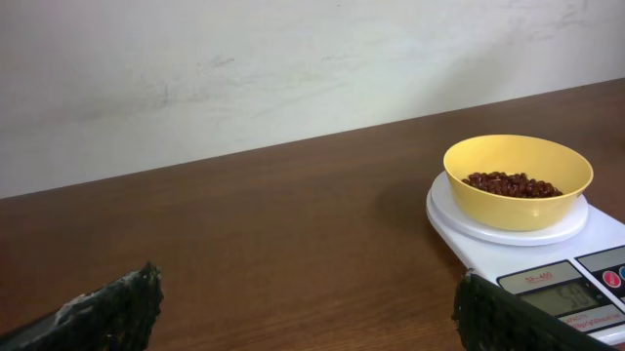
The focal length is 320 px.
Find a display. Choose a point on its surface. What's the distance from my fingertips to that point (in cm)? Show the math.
Where the fingertips would meet: pixel (309, 288), depth ~ 9.5 cm
Display: pixel (562, 298), depth ~ 24.8 cm
Ahead = object depth - fingertip depth = 24.8 - 9.5 = 15.3 cm
Right of the fingertips ~ 19.9 cm
Down from the fingertips ~ 6.3 cm
Straight-line distance = sqrt(ahead**2 + right**2 + down**2) = sqrt(15.3**2 + 19.9**2 + 6.3**2) = 25.9 cm
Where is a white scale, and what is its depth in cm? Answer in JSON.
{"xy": [557, 264], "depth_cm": 26.9}
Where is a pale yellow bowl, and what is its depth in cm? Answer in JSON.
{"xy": [511, 154], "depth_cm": 35.1}
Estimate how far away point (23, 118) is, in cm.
53.1
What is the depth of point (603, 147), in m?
0.455
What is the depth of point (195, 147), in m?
0.606
